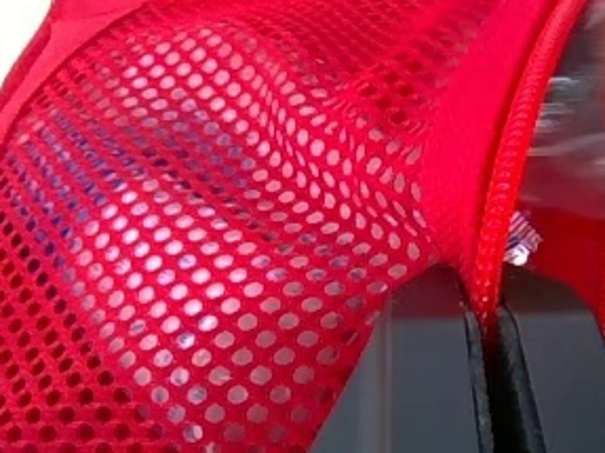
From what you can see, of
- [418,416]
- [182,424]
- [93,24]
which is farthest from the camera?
[93,24]

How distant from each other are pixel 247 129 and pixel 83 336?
0.136 feet

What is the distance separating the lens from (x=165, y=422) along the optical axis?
0.12 m

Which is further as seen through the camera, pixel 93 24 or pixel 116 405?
pixel 93 24

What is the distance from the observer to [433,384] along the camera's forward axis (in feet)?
0.22

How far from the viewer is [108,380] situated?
125 millimetres

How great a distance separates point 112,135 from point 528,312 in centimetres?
9.7

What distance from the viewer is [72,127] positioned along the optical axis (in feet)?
0.51

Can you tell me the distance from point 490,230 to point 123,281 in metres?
0.06

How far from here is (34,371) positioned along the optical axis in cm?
13.1

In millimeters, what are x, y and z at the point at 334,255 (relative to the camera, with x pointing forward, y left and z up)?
(117, -5, -4)

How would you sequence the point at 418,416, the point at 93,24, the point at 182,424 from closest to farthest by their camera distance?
the point at 418,416 → the point at 182,424 → the point at 93,24

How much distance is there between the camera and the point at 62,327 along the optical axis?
13.1 cm

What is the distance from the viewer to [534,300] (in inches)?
2.95

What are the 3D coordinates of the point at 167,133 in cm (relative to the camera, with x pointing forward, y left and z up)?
(14.5, 2.3, 1.6)

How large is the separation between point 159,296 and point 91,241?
19mm

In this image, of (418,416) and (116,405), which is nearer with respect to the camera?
(418,416)

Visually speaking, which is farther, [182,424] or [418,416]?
[182,424]

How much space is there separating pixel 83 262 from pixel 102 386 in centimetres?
2.2

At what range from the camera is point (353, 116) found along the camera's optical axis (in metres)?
0.13

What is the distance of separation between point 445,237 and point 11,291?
0.08 m

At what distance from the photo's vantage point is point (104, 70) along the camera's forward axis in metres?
0.16

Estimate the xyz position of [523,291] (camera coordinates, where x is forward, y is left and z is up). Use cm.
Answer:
(7.7, -2.1, -0.6)
